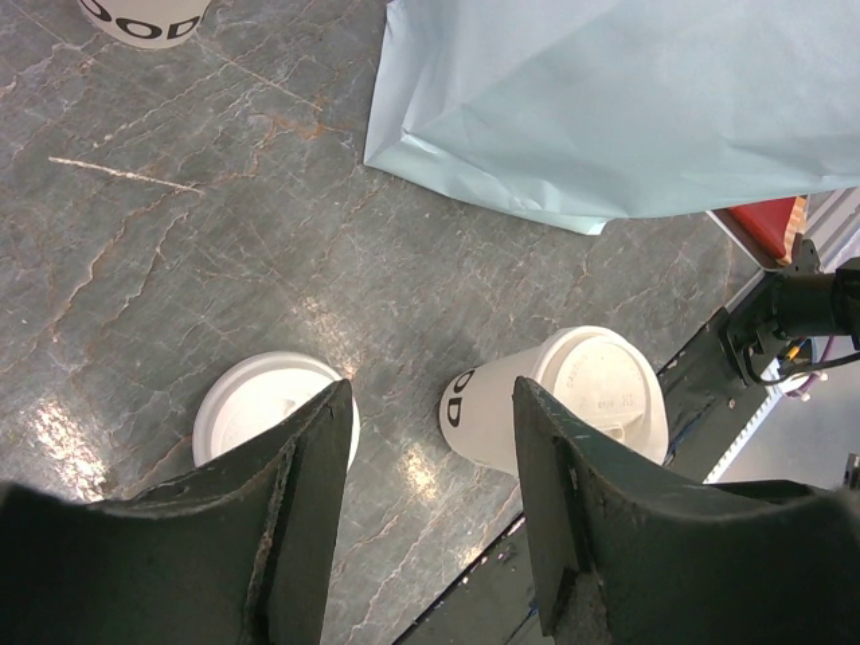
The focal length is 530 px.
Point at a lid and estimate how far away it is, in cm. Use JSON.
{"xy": [273, 383], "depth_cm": 27.7}
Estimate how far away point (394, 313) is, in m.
0.340
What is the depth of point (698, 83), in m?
0.184
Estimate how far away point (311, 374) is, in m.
0.284
